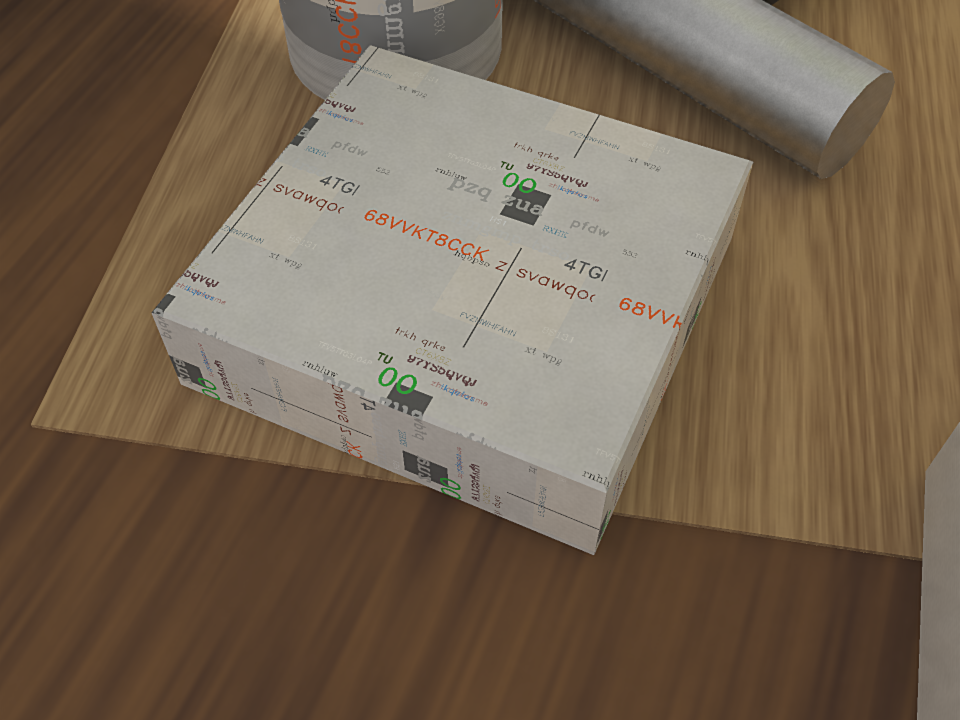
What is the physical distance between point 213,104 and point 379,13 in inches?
2.08

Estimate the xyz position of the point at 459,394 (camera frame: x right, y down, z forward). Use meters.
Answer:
(-0.004, 0.006, 0.181)

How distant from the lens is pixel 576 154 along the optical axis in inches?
8.47

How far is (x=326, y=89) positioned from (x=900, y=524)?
163 millimetres

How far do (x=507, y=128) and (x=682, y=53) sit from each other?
5.4cm

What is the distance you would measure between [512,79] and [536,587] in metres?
0.136

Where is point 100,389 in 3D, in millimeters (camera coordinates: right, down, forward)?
(-76, 6, 212)

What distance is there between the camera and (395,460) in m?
0.195

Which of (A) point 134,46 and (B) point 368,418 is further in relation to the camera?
(A) point 134,46

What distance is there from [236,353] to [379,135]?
58mm

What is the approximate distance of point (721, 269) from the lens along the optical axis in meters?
0.230

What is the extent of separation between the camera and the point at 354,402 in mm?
185

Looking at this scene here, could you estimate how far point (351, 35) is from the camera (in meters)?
0.240

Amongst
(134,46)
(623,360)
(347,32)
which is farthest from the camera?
(134,46)

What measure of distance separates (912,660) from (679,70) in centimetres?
14.0

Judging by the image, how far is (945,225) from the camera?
23.7 centimetres

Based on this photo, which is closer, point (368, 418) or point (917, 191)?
point (368, 418)

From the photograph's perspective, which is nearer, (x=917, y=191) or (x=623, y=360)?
(x=623, y=360)

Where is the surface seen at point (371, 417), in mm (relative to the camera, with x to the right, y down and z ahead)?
(-19, 10, 186)

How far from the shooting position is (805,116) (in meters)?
0.230

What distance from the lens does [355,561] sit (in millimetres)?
191

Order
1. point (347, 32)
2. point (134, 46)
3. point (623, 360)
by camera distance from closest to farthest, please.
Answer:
point (623, 360) < point (347, 32) < point (134, 46)

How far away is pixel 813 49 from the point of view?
0.232 meters
